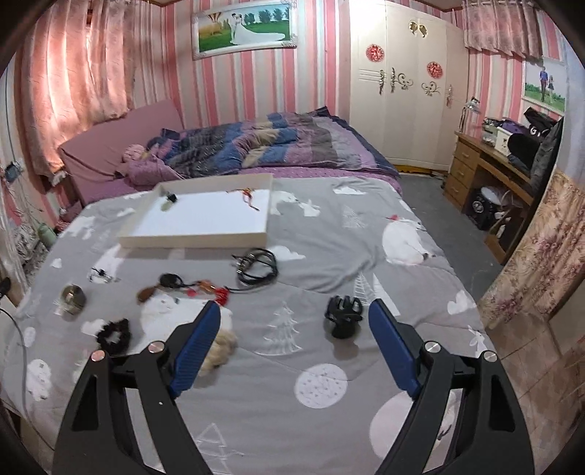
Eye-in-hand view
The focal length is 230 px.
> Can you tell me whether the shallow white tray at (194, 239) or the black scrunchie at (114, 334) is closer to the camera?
the black scrunchie
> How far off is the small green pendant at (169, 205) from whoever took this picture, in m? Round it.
0.50 metres
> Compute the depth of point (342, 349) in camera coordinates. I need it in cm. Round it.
25 centimetres
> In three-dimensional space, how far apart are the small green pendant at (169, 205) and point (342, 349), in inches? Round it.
20 inches
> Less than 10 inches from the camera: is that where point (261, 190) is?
nope
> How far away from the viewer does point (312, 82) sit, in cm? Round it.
236 centimetres
